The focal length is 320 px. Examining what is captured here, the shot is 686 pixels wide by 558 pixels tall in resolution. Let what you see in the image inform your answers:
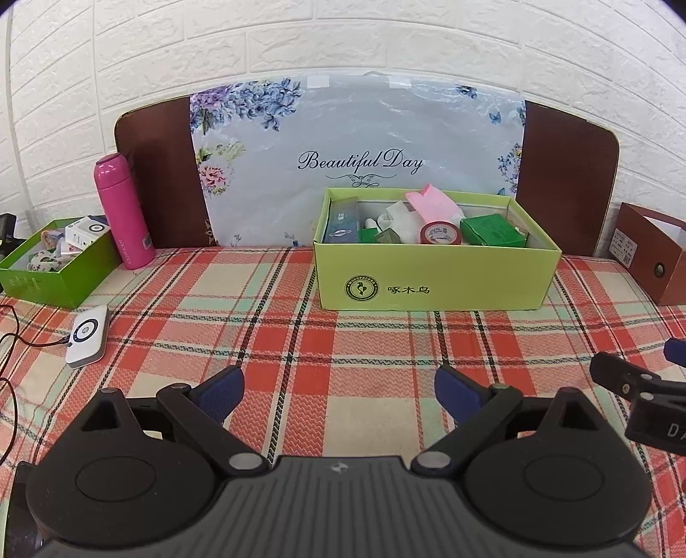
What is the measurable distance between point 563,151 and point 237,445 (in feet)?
1.79

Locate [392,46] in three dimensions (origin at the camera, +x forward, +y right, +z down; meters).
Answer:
(0.336, 0.074, -0.332)

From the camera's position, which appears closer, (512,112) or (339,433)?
(339,433)

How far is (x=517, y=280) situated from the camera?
0.32 metres

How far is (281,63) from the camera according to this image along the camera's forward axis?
359 millimetres

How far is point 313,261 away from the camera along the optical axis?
0.45 m

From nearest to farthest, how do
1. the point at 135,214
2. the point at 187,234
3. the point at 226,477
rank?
the point at 226,477
the point at 135,214
the point at 187,234

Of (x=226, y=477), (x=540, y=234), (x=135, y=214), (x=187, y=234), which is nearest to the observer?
(x=226, y=477)

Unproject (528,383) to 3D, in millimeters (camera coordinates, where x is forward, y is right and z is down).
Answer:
(270, 191, 94)

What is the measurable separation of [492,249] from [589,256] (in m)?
0.36

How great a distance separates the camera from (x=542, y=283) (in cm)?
32.3

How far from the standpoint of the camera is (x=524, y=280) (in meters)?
0.32

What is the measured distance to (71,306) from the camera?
36.8cm

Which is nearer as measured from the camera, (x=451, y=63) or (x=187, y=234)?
(x=451, y=63)

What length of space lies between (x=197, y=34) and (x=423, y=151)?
386 mm

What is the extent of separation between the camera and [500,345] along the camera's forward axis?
12.32 inches

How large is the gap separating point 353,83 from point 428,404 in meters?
0.39

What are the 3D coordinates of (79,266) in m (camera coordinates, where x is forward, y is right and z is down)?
(0.374, -0.403, -0.038)

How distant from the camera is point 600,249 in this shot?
462 millimetres

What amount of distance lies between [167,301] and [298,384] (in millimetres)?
225

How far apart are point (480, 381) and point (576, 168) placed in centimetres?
39.1

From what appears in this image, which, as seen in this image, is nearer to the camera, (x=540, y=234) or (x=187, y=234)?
(x=540, y=234)

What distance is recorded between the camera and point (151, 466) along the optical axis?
5.1 cm
